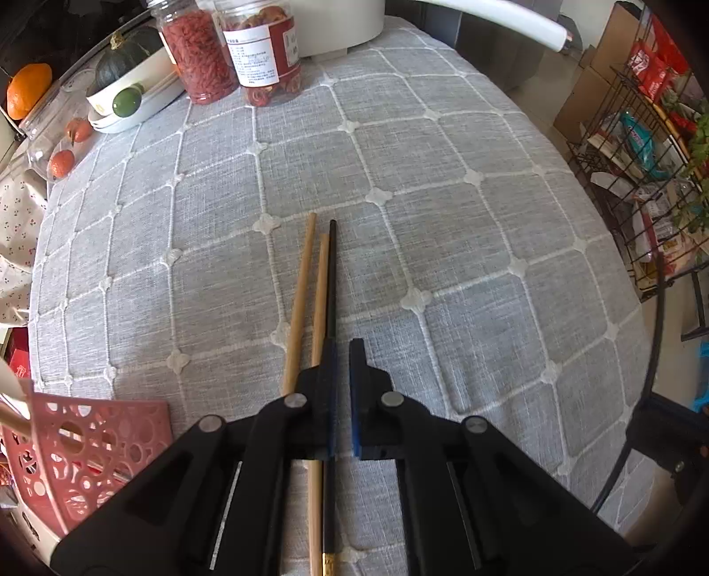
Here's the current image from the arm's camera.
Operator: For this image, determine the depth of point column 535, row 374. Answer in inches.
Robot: Roughly 5 in from the viewpoint.
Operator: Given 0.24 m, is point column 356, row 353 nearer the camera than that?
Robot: yes
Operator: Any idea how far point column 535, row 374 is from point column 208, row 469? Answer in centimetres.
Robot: Estimated: 16 cm.
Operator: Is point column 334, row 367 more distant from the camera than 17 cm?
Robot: no
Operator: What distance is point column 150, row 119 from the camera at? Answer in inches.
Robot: 8 in, roughly.
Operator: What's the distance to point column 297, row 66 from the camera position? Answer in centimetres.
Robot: About 18 cm from the camera.
